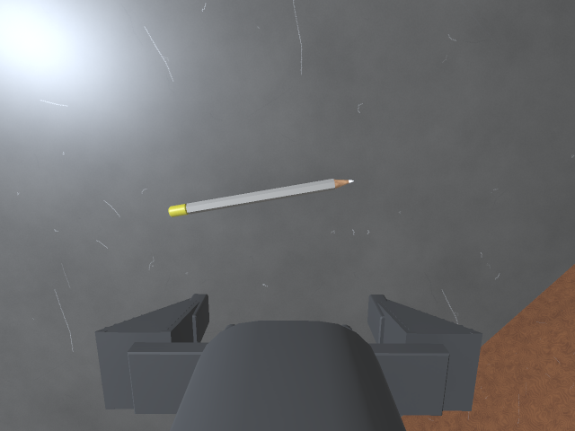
Q: Is the surface at x=187, y=10 inside 41cm of the manipulator's finger tips?
A: yes
Q: Compute the displacement from the fingertips to the pencil located at x=257, y=197 in the end-effector frame. I need it in centimeters. Count right and down and forward as positive.
A: (-2, -3, 10)
Q: How far forward until the jaws are level with the surface at x=121, y=30 (centimeters)?
A: 11
Q: Which way and how far, on each of its three axes, should the hand travel to reach the surface at x=236, y=98 (centimeters)? Positive means right and down and forward.
A: (-4, -10, 11)
Q: How much higher or lower than the tool line is the surface at x=121, y=30, as seen by the wrist camera (centimeters)? Count down as positive.
A: -15
Q: I need to line up with the surface at x=121, y=30. How far sideways (centimeters)? Use signs: + is right.
A: -11
